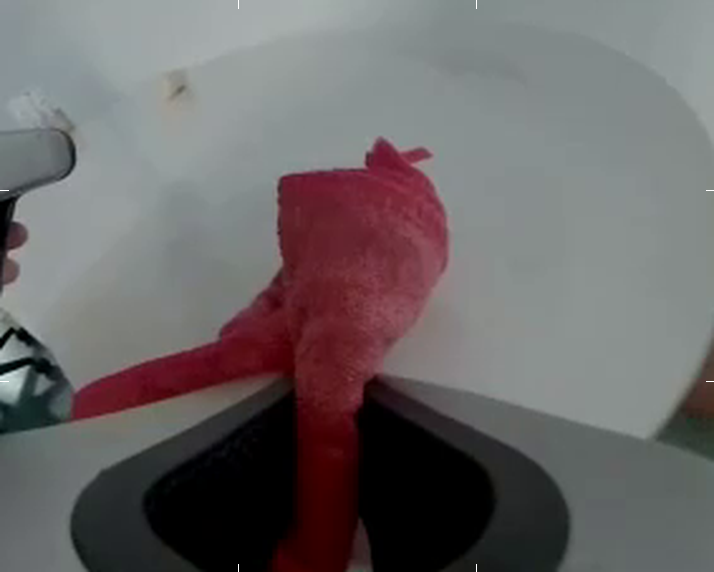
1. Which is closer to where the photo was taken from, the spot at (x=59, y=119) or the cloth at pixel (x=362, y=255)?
cloth at pixel (x=362, y=255)
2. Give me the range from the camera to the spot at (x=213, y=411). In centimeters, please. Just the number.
8.5
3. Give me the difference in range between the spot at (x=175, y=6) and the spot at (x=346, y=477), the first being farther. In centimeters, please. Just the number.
42.6
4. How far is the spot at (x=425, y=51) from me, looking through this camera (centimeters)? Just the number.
33.5
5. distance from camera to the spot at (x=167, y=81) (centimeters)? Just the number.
48.9
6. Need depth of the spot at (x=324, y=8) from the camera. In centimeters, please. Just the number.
45.9
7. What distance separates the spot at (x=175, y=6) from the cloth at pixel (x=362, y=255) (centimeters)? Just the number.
72.3
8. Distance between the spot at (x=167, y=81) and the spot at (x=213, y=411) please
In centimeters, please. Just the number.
58.8
